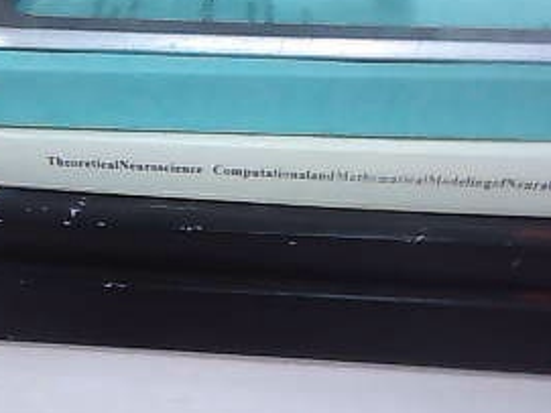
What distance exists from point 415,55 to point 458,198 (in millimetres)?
53

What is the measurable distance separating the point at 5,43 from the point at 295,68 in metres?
0.105

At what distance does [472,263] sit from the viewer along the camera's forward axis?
333mm

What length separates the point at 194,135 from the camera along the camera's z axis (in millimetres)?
342

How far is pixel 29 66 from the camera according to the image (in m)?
0.332

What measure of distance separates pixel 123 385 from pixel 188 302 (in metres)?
0.038

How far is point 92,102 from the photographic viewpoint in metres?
0.337

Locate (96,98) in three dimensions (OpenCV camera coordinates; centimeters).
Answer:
(-6.5, -3.9, 33.6)

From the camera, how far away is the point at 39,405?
31.0 centimetres

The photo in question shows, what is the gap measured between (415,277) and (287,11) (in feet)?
0.398

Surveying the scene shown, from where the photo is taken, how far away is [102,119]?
0.340m

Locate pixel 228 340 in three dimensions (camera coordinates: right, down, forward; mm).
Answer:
(-17, 50, 340)

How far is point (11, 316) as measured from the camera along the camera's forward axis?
1.102 ft

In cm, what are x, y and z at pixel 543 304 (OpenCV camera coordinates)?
(9.3, 3.5, 33.3)

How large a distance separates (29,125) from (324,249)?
4.63 inches

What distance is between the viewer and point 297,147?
339mm

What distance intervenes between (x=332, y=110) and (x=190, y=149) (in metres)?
0.053

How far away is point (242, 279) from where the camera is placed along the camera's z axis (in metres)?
0.336
